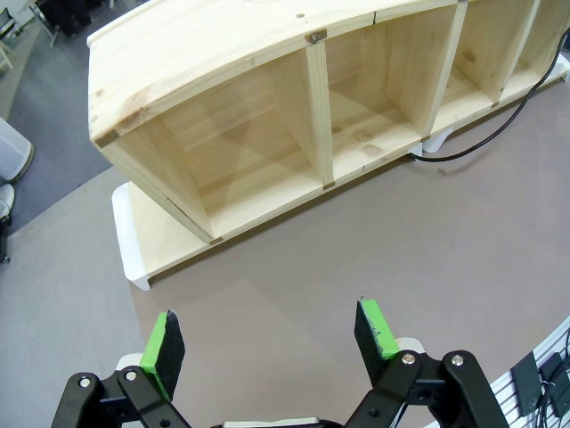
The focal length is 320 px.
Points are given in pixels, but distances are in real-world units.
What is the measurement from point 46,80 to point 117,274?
86.89 inches

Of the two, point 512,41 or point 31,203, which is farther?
point 31,203

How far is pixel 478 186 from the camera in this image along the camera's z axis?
509 mm

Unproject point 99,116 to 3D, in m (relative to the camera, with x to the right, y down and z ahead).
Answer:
(-0.162, -0.089, 0.240)

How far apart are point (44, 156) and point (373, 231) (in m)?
1.780

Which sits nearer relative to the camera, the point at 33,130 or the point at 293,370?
the point at 293,370

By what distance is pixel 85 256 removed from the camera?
59.5 cm

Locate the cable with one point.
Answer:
(472, 148)

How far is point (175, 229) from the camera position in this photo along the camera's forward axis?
0.519m

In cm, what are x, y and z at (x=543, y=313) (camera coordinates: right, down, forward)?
(43.9, 16.0, 40.4)

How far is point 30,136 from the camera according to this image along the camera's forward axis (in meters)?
1.538

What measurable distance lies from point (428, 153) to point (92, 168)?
4.483ft

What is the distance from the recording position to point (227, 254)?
0.539 meters

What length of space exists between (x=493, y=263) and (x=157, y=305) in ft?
1.908

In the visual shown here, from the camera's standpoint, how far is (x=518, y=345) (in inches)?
15.63

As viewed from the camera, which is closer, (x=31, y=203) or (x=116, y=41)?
(x=116, y=41)

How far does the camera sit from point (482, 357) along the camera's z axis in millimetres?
406

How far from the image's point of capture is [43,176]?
4.452ft
